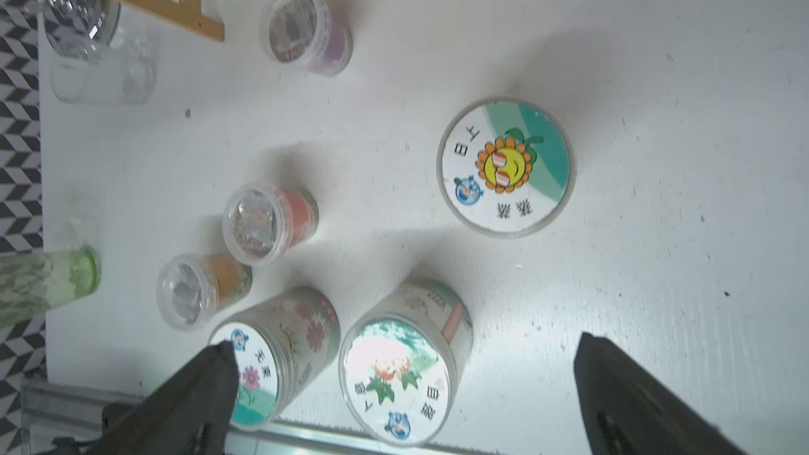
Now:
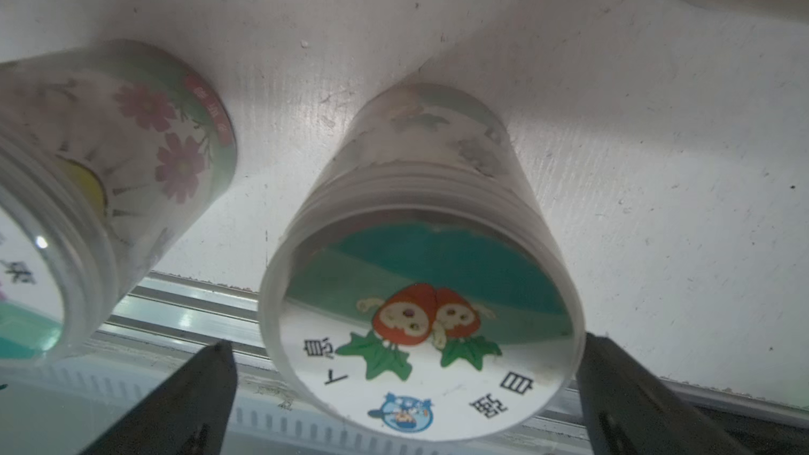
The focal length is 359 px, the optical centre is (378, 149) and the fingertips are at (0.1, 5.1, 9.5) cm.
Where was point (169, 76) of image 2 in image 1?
[312, 297]
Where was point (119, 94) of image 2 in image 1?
[295, 306]
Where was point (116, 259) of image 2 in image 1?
[293, 369]
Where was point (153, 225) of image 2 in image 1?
[304, 359]
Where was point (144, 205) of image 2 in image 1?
[302, 349]
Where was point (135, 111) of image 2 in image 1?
[301, 312]
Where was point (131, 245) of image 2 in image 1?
[298, 366]
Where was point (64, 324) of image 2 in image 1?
[276, 398]
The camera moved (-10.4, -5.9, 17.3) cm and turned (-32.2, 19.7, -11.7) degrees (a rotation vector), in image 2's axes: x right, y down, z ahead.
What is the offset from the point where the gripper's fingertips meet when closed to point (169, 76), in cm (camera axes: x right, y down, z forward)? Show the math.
Same point in image 1: (312, 297)
Lens distortion: small, but non-square pixels can throw off triangulation
Depth ≈ 14.7 cm
Right of the camera ≈ -8.6 cm
Down from the camera ≈ -2.8 cm
From the fingertips = (right, down, depth) - fingertips = (-8.6, -2.8, 14.7) - (0.1, 5.1, 9.5) = (-8.7, -7.9, 5.2) cm
Between the fingers? no
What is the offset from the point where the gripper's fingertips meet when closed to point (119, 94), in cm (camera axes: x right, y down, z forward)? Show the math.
Same point in image 1: (295, 306)
Lens distortion: small, but non-square pixels can throw off triangulation
Depth ≈ 12.5 cm
Right of the camera = (x - centre x) × depth / focal length = (119 - 378) × 12.5 / 359 = -9.0 cm
Down from the camera = (y - centre y) × depth / focal length = (94 - 149) × 12.5 / 359 = -1.9 cm
From the fingertips = (right, down, depth) - fingertips = (-9.0, -1.9, 12.5) - (0.1, 5.1, 9.5) = (-9.1, -7.0, 3.0) cm
Between the fingers? no
